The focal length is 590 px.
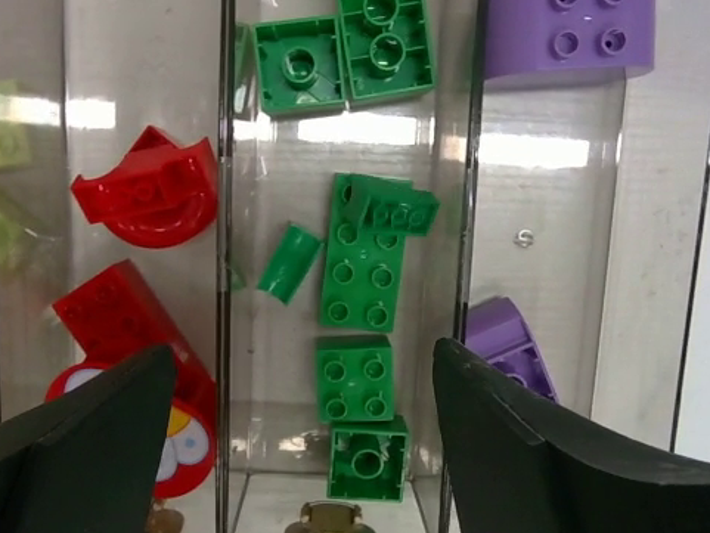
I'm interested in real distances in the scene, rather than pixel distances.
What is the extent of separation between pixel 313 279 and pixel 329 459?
75mm

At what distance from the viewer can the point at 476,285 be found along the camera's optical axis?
256 mm

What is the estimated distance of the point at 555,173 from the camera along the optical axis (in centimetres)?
25.1

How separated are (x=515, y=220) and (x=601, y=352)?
0.071m

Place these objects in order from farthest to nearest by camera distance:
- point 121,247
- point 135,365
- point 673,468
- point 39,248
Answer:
point 121,247, point 39,248, point 135,365, point 673,468

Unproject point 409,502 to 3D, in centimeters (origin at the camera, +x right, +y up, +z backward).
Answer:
(2.3, -10.1, -24.8)

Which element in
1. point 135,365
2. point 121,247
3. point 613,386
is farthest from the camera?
point 613,386

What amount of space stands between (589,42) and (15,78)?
0.199 meters

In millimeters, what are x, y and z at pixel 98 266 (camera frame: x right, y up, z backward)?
(-111, 0, -246)

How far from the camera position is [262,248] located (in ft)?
0.815

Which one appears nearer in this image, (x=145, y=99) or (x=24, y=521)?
(x=24, y=521)

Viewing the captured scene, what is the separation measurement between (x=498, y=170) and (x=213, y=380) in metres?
0.147

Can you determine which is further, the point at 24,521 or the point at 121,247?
the point at 121,247

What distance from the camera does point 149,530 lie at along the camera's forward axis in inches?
8.23

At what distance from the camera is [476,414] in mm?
107

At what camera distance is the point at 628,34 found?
0.203 metres

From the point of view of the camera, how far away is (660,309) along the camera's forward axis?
0.705ft

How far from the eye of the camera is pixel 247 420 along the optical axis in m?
0.258

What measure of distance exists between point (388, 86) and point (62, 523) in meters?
0.185

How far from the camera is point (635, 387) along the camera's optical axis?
0.266m

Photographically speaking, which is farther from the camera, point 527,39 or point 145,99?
point 145,99

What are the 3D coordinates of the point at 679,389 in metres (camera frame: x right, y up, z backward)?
(0.112, -0.042, -0.204)

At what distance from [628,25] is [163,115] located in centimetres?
17.7
